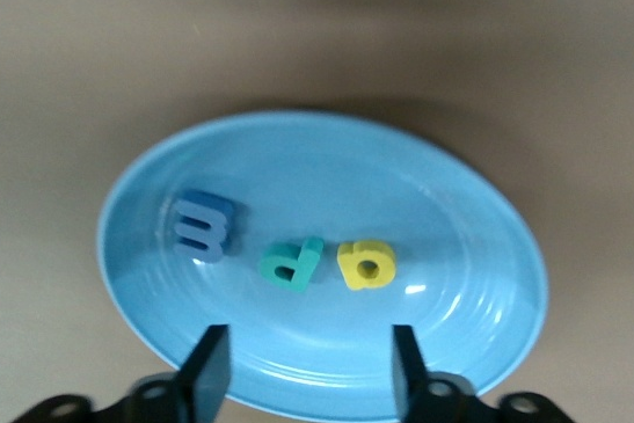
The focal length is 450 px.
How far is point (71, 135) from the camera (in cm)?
19.3
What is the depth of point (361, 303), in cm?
22.6
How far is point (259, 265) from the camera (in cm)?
20.8
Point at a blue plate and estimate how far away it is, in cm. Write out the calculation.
Position in the image: (333, 177)
Endpoints: (102, 212), (541, 322)
Apparent size = √((541 - 102)² + (322 - 212)²) = 453 px
Actual size ≈ 18.9 cm
Depth = focal length × actual size / apparent size = 450 × 18.9 / 453 = 18.8 cm
